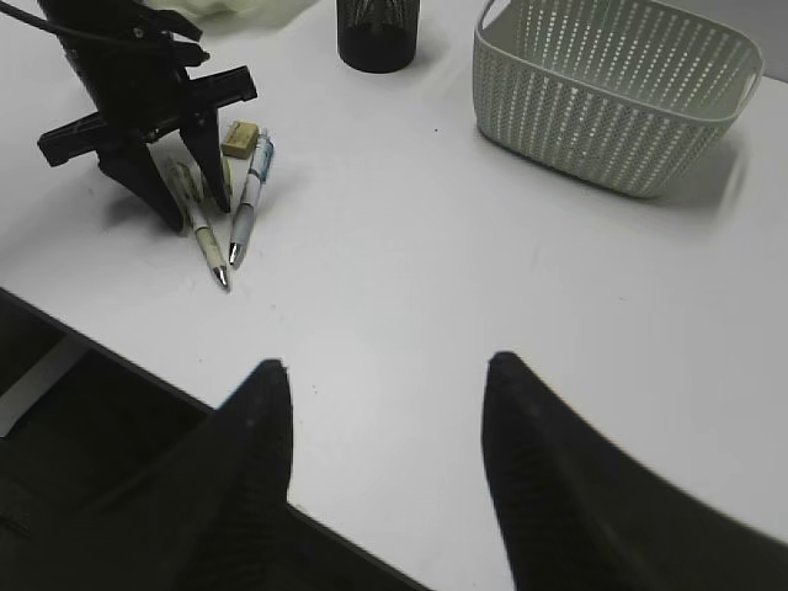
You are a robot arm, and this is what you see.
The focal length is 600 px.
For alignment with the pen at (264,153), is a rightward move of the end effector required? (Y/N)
N
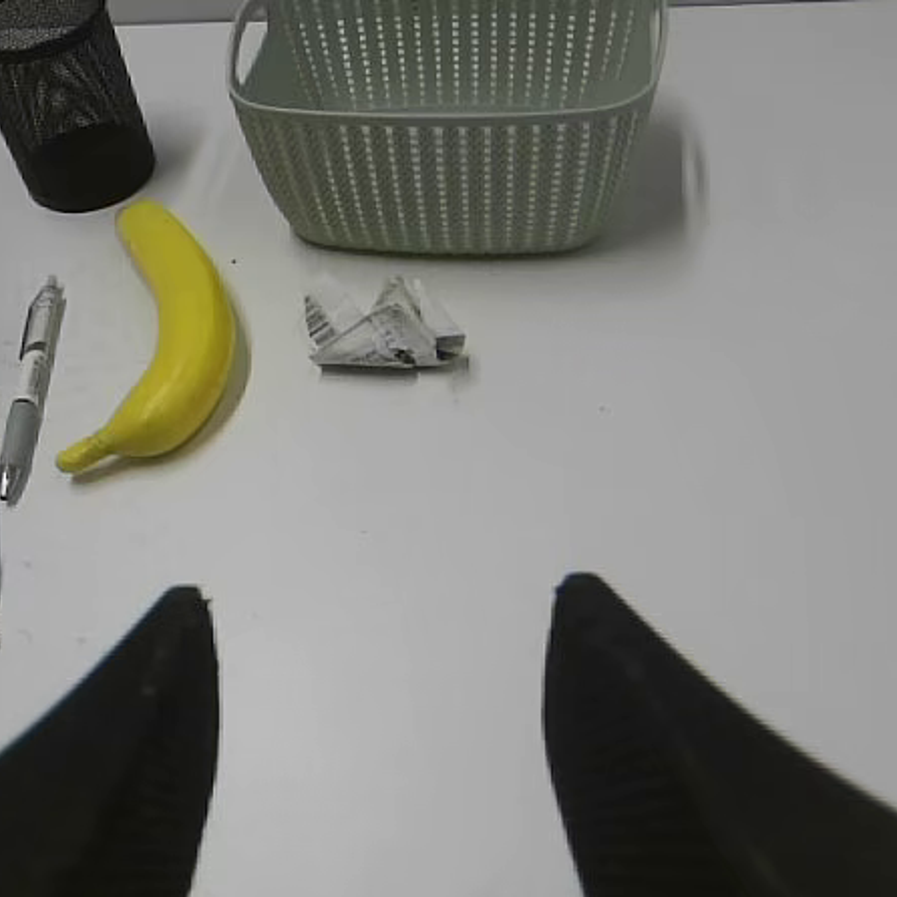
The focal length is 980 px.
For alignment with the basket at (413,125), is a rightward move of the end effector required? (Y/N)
Y
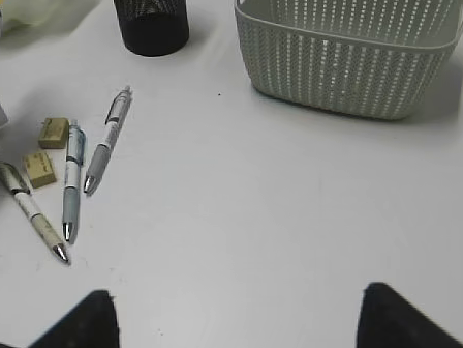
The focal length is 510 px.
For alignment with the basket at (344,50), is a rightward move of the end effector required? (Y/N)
Y
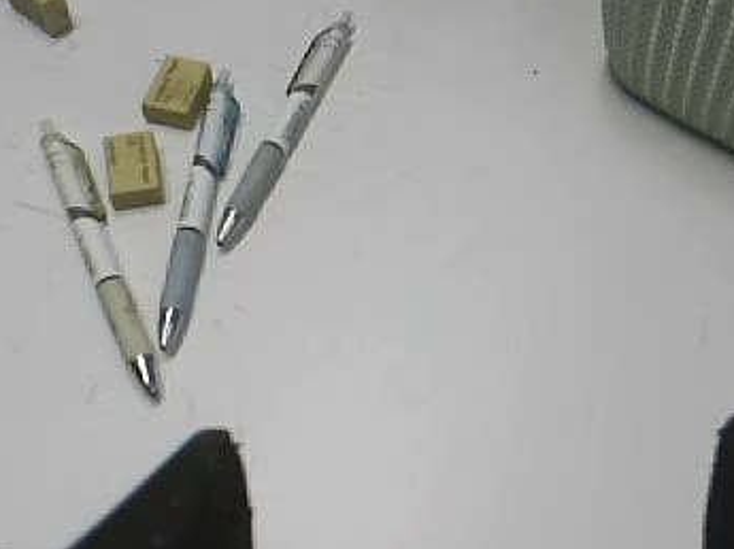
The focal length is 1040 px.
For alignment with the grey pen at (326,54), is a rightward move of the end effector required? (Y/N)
N
